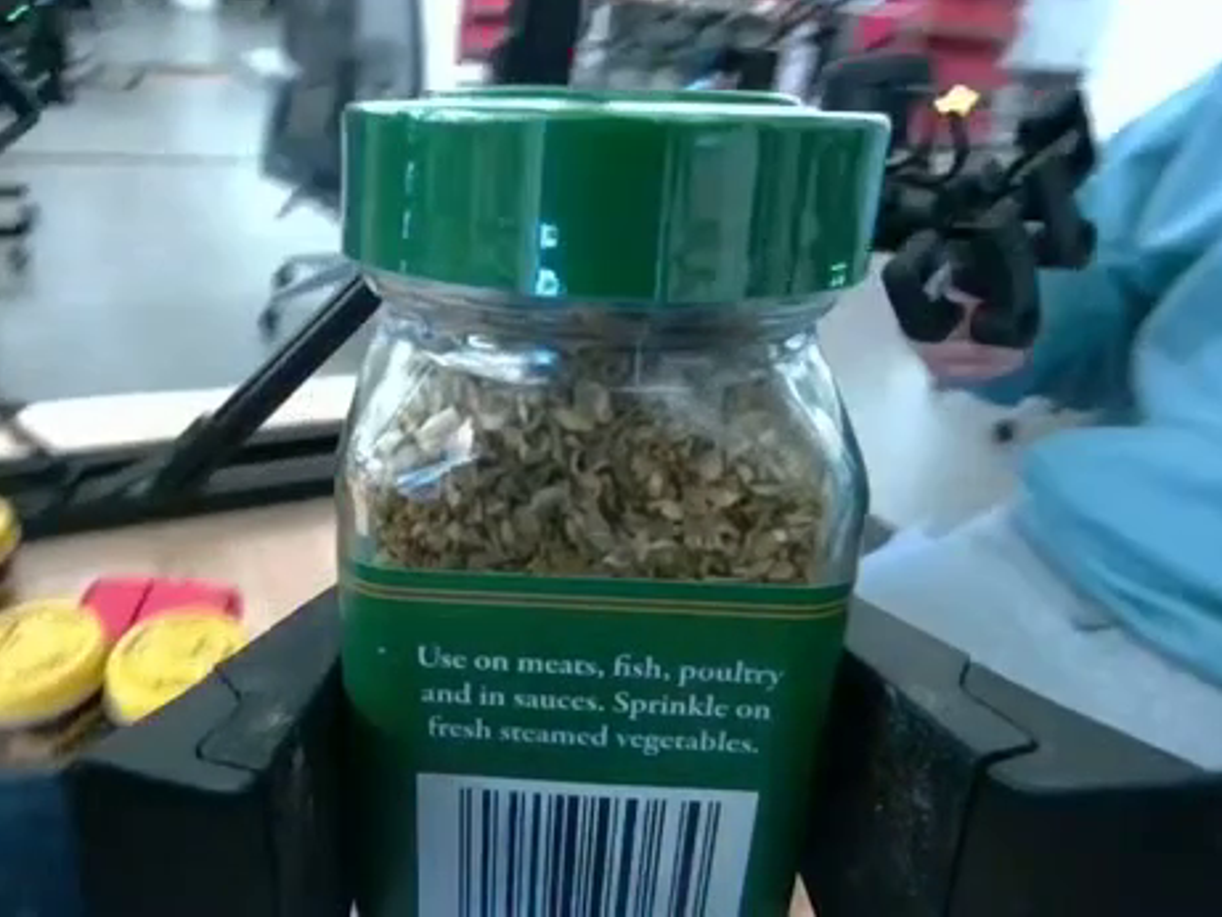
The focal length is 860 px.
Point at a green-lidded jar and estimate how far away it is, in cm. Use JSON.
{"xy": [608, 239], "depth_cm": 6.0}
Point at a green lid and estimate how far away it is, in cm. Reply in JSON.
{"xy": [544, 192], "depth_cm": 6.0}
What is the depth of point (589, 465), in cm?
6.7
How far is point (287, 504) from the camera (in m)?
0.58
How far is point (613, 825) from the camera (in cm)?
7.3
